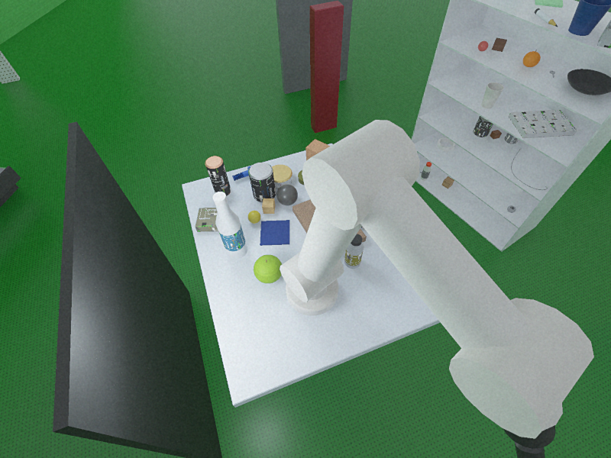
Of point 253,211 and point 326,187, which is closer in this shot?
point 326,187

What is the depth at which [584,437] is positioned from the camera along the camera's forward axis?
1.290 m

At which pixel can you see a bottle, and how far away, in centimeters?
(354,253), 88.2 centimeters

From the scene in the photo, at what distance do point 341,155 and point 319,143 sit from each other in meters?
0.768

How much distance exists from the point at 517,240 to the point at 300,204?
1381 millimetres

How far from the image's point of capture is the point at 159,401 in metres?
0.835

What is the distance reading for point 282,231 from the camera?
1.019m

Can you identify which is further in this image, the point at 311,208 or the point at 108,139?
the point at 108,139

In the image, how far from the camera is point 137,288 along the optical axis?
946 mm

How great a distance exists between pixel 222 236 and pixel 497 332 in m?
0.675

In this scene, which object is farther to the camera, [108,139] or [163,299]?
[108,139]

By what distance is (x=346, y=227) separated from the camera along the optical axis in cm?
44.0

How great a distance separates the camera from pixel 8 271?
1.783 m

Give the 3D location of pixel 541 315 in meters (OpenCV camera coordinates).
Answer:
(0.265, 0.098, 0.386)

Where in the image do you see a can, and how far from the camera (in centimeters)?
[218, 175], 103.3 centimeters

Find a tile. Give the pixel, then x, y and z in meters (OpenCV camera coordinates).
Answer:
(275,233), at (-0.089, 0.012, 1.017)

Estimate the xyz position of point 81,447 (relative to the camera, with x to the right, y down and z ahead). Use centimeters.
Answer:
(-85.5, 83.4, 130.7)

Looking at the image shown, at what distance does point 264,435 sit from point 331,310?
76.7cm

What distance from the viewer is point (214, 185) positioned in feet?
3.509

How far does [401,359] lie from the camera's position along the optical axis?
4.835ft

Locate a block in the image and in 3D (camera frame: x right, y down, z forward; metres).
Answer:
[268, 206], at (-0.112, -0.068, 1.041)
